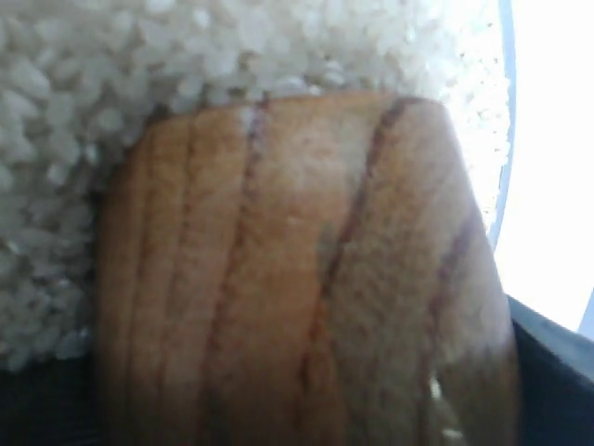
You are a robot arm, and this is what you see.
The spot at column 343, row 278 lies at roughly seven centimetres from the camera.
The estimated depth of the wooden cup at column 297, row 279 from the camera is seven centimetres.
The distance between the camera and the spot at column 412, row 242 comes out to seven centimetres.
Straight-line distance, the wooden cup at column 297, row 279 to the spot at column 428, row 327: two centimetres.
